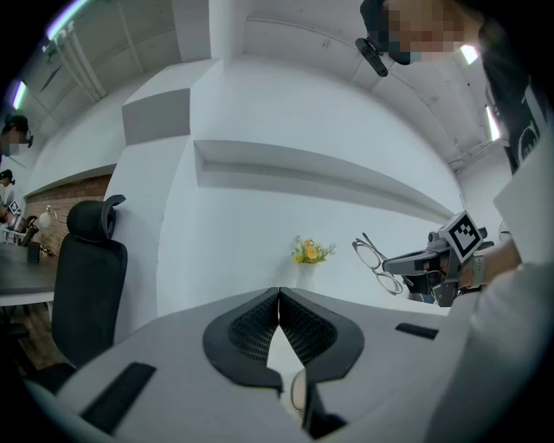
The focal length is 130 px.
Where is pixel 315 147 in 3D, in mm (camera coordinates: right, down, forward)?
(182, -354, 563)

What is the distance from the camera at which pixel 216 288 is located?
507mm

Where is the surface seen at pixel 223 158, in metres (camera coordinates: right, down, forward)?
(-0.279, -0.326, 0.613)

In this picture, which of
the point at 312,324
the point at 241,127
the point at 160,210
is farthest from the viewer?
the point at 241,127

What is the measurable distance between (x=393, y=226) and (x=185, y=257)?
1310 mm

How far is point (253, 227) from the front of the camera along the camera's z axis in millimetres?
600

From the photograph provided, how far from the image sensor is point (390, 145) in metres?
0.71

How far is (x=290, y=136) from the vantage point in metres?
0.55

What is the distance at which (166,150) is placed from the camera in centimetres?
41.1

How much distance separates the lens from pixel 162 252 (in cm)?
34.6

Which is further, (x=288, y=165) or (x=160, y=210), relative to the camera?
(x=288, y=165)

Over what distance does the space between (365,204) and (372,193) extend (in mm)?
138

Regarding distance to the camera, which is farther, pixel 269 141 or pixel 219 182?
pixel 219 182

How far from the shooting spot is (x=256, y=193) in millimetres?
639

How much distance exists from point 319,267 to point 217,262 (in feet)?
1.59

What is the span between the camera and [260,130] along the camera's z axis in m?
0.53

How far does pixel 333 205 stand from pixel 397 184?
577mm

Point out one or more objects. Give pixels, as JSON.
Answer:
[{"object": "glasses", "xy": [378, 257]}]
